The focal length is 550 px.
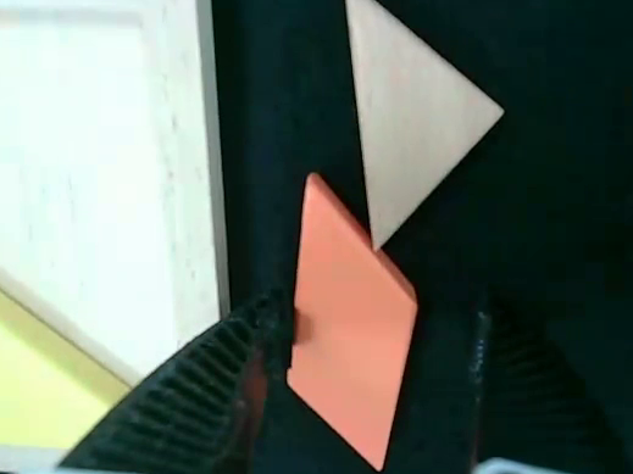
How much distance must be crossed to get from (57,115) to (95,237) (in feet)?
0.084

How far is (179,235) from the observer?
11.0cm

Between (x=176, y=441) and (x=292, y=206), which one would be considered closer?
(x=176, y=441)

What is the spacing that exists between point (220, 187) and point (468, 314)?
5.9cm

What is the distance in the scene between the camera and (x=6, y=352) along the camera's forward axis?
12.4 cm

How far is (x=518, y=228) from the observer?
0.109m

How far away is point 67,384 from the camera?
0.127 m

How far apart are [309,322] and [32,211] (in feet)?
0.200

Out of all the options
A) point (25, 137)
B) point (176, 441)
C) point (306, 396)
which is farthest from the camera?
point (306, 396)

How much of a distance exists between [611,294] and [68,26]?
116 millimetres

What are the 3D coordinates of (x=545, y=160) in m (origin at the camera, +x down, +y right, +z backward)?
(-0.014, 0.043, -0.103)

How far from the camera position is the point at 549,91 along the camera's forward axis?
98 millimetres

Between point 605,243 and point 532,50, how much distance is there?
0.042 metres

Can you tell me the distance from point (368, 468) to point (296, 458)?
18mm

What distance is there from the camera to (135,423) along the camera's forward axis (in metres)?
0.089

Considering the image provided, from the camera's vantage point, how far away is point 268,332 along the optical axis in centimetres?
11.2

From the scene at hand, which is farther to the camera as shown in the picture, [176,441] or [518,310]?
[518,310]

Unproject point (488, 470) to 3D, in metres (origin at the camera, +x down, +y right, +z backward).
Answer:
(0.032, 0.024, -0.077)

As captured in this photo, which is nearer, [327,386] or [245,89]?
[245,89]

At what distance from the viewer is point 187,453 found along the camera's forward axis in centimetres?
8.4

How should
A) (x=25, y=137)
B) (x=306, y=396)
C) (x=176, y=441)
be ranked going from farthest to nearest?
1. (x=306, y=396)
2. (x=25, y=137)
3. (x=176, y=441)

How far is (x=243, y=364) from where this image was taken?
4.02 inches

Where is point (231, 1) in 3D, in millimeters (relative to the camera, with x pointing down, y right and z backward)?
(-40, -15, -95)
